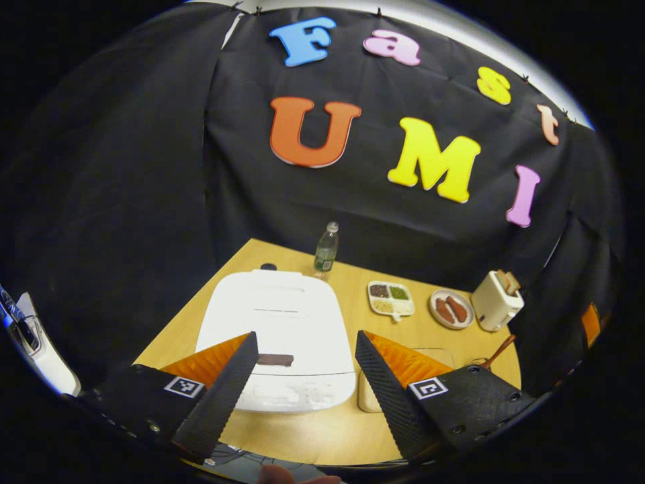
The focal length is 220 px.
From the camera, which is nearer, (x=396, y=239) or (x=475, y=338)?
(x=475, y=338)

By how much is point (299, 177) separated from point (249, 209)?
0.24 metres

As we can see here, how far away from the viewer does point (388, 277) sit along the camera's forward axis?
740 mm

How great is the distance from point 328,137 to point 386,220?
388 millimetres

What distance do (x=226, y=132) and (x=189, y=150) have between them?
0.15 meters

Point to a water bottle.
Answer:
(326, 248)

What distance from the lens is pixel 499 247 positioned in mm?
717

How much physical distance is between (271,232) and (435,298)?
665 millimetres

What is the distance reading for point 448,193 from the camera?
668mm

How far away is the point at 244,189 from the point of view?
2.447ft

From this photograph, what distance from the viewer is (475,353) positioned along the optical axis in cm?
44.0

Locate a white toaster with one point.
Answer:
[496,300]

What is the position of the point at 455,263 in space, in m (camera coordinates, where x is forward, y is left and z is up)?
(0.796, -0.574, -0.103)

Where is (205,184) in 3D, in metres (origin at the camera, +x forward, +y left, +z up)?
(0.708, 0.446, 0.253)

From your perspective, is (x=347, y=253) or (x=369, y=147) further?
(x=347, y=253)

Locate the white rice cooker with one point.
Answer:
(279, 333)

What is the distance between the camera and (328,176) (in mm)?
703

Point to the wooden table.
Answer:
[316, 430]

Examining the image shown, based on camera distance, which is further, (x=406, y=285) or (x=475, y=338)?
(x=406, y=285)

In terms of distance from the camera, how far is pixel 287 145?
0.67 metres

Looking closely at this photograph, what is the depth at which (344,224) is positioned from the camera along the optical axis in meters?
0.77
